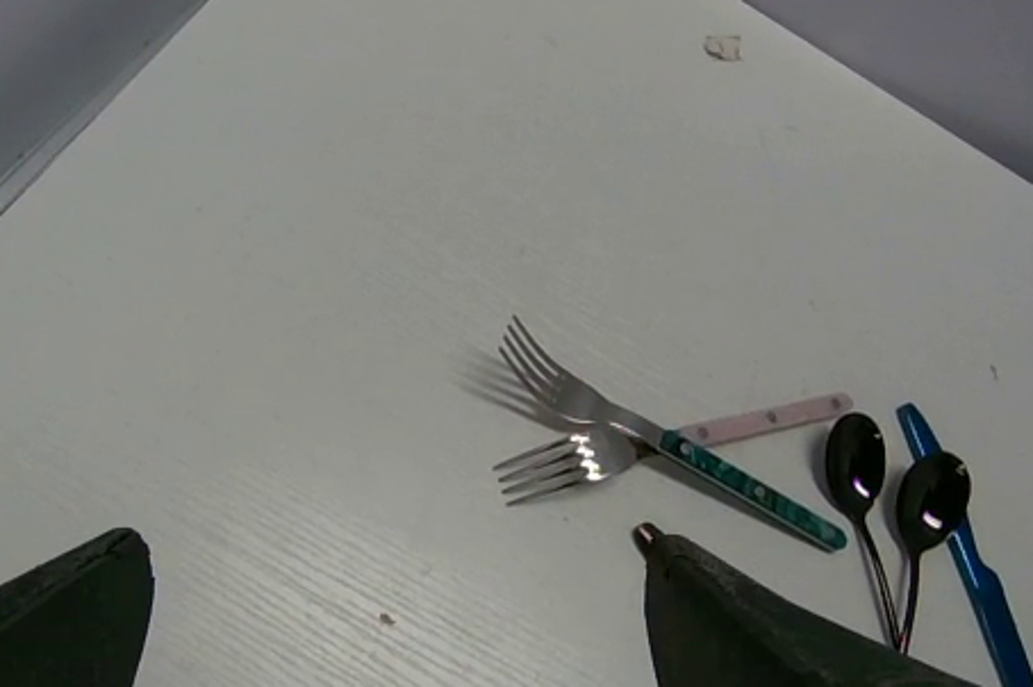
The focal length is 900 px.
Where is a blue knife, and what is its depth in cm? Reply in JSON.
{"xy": [981, 583], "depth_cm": 47.5}
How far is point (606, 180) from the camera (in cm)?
51.4
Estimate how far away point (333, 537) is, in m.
0.402
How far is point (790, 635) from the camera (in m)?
0.096
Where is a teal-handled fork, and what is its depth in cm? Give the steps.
Position in the image: (542, 374)
Endpoints: (503, 344), (799, 536)
Apparent size = √((799 − 503)² + (536 − 344)²) = 353 px
Real size ≈ 18.3 cm
Distance = focal length × real size / apparent size = 900 × 18.3 / 353 = 46.7 cm
